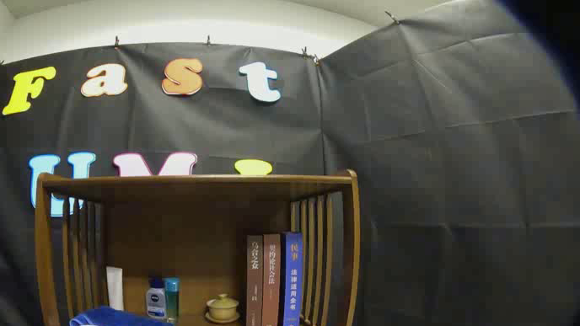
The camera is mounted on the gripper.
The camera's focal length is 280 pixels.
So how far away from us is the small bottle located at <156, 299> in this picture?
55.6 cm
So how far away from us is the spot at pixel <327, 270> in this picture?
52.8 cm
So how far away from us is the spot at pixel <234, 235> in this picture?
72.9 cm
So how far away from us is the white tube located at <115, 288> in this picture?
50.9 cm
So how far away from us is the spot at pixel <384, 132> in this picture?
117.0 cm
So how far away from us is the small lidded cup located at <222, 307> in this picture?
57.2 cm
